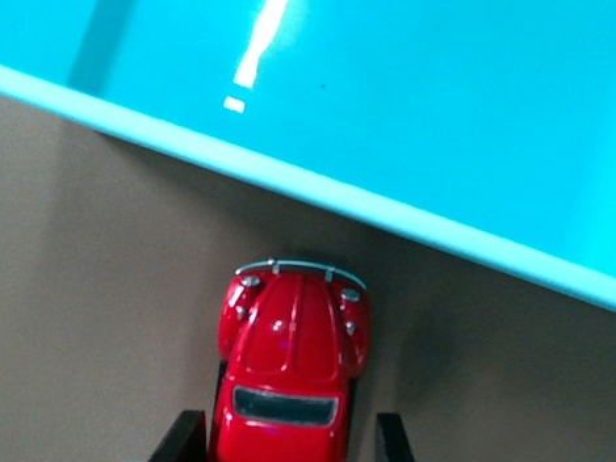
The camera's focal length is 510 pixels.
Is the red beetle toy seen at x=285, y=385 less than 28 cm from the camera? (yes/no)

Yes.

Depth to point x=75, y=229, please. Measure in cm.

Around 19.3 cm.

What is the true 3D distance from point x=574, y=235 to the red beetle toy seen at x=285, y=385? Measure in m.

Straight line: 0.120 m.

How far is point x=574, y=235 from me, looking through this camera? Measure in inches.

It's 7.1 in away.

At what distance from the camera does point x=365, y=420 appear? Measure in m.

Point x=365, y=420 sits about 0.184 m away.

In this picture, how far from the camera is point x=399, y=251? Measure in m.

Maybe 0.187 m.

